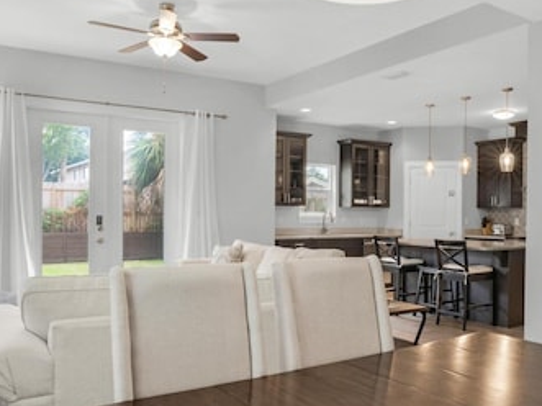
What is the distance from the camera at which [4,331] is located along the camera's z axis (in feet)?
8.57

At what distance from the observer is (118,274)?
156 centimetres

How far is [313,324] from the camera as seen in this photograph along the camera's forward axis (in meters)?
1.84

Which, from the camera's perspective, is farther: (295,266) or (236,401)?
(295,266)

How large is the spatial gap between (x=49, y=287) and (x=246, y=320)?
1.25 metres

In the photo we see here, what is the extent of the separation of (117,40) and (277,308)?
13.5 feet

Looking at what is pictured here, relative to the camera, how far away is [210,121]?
255 inches

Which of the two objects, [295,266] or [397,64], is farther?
[397,64]

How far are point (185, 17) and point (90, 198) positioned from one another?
7.93 ft

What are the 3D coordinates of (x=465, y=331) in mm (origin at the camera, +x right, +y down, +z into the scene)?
(1938, 1276, 5317)

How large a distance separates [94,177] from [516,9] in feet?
14.4

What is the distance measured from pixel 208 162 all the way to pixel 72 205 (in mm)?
1518

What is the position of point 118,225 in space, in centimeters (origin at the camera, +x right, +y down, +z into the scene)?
(-164, 25, 613)

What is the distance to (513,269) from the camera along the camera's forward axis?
556cm

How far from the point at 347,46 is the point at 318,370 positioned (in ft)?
13.7

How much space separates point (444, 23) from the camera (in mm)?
4412

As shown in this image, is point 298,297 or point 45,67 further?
point 45,67

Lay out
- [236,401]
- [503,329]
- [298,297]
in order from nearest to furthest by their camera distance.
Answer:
[236,401], [298,297], [503,329]

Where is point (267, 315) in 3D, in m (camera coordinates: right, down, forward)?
(-0.01, 0.58, 2.85)

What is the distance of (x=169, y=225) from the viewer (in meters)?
6.40

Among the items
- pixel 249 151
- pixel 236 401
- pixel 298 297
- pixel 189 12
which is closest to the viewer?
pixel 236 401

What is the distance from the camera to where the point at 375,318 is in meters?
1.98

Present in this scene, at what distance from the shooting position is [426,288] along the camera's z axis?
635 centimetres
